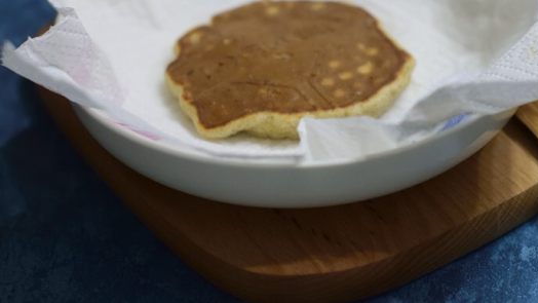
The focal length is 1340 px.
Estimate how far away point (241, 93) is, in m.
0.582
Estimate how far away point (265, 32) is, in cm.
63.1
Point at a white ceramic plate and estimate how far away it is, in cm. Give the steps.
Pixel: (285, 173)
Edge pixels: (116, 157), (504, 123)
Span in the image = √((504 - 116)² + (157 - 123)²) = 389 px
True span ≈ 15.5 cm
Depth = focal length · true span / span in the image = 1340 · 15.5 / 389 = 53.4 cm
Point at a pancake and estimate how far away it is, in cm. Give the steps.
Pixel: (285, 67)
Edge pixels: (166, 79), (411, 57)
Span in the image = √((411 - 166)² + (79 - 57)²) = 246 px
True span ≈ 11.0 cm
Depth = focal length · true span / span in the image = 1340 · 11.0 / 246 = 59.9 cm
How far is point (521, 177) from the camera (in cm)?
57.4
